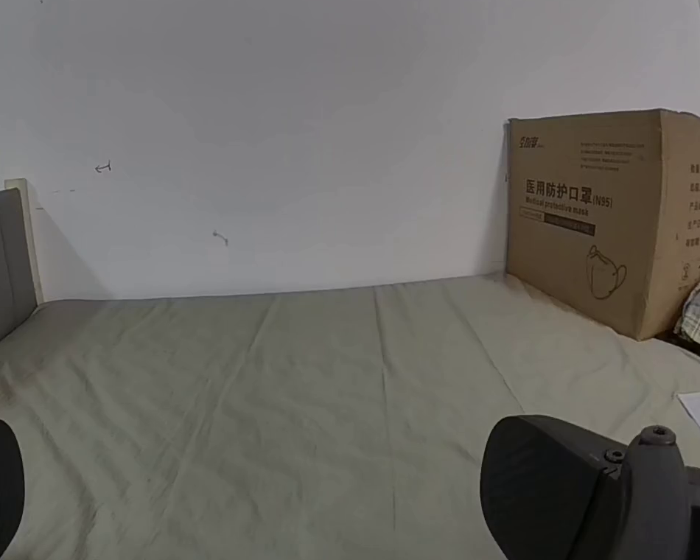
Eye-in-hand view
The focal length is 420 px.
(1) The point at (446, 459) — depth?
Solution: 53.8 cm
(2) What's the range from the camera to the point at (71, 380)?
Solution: 64.7 cm
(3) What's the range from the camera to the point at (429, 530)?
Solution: 42.2 cm
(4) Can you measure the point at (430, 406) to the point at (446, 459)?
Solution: 13.0 cm
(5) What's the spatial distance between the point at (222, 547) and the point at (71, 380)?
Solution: 47.3 cm
